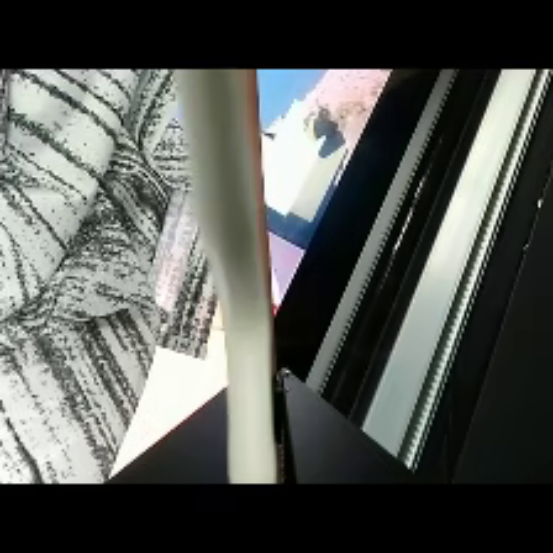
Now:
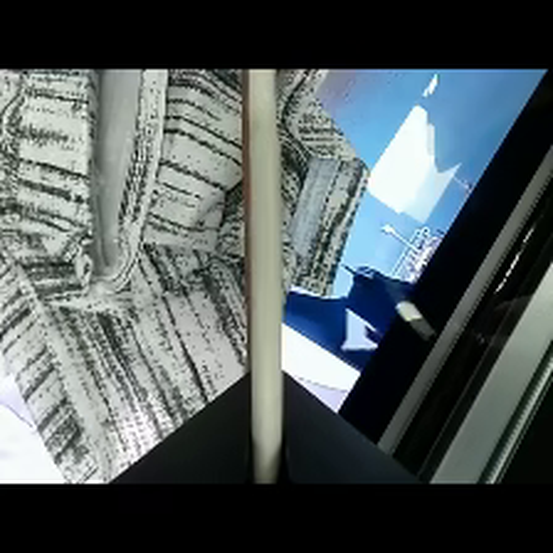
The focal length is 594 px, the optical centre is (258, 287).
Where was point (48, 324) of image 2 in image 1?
out of view
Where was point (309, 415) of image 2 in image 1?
on the gripper
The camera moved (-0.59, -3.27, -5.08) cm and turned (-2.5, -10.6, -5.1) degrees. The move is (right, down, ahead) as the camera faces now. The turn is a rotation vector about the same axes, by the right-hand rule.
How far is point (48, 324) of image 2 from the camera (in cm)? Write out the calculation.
Same point in image 1: out of view, so can't triangulate
Depth ≈ 33.7 cm
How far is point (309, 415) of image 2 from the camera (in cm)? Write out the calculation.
Same point in image 1: it moves with the camera, so can't triangulate
Depth ≈ 13.1 cm
